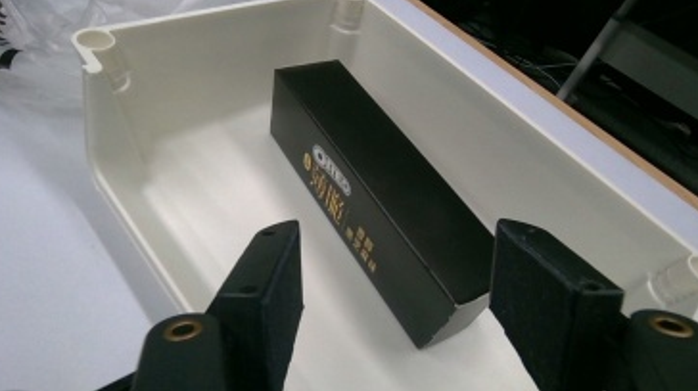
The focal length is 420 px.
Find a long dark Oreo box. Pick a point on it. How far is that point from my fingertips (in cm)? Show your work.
Where the fingertips would meet: pixel (394, 254), depth ≈ 11.2 cm
Long dark Oreo box: pixel (417, 238), depth ≈ 20.8 cm
Ahead = object depth - fingertip depth = 20.8 - 11.2 = 9.6 cm
Right of the fingertips ≈ 1.9 cm
Down from the fingertips ≈ -0.1 cm
Total distance = √(ahead² + right² + down²) = √(9.6² + 1.9² + (-0.1)²) = 9.8 cm
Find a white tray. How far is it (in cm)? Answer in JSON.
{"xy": [196, 179], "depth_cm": 26.9}
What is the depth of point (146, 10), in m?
0.242
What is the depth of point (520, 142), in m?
0.259
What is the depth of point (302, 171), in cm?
28.1
